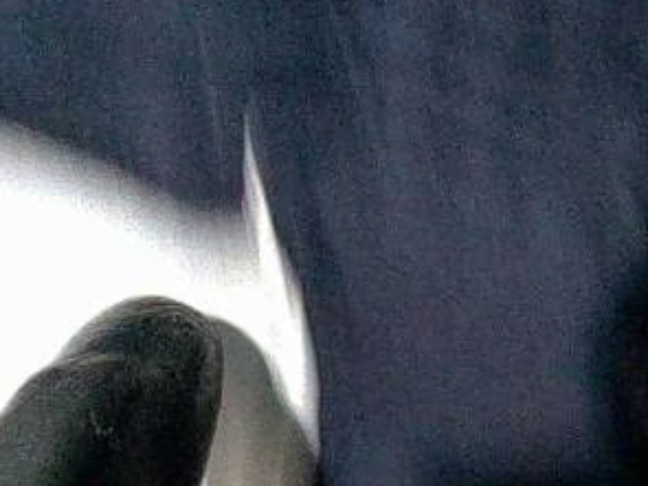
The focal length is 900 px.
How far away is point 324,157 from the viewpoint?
0.092m

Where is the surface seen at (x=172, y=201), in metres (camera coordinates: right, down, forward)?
(-0.017, -0.005, 0.106)

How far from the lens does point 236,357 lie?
0.107 m

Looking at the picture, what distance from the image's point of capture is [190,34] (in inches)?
3.86

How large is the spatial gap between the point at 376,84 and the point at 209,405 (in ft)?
0.117

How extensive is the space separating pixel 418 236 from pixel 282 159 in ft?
0.055

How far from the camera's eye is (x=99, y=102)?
105mm

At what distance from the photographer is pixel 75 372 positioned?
3.12 inches

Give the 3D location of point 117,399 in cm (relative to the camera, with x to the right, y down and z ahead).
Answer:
(-1.7, 1.3, 7.6)

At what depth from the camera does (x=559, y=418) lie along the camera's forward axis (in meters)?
0.089

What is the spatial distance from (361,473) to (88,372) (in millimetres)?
35

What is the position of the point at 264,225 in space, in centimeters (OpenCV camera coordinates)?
(-0.6, -0.2, 10.0)

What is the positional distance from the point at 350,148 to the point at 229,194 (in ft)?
0.061

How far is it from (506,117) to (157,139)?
1.62 inches

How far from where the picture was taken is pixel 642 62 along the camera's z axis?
7.8 centimetres

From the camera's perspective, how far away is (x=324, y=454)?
103mm

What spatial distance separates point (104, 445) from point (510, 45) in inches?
1.94

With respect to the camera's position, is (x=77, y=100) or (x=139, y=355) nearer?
(x=139, y=355)

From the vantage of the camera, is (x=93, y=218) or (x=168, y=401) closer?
(x=168, y=401)

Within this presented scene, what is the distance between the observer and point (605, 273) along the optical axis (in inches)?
3.35

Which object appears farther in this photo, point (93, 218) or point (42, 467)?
point (93, 218)
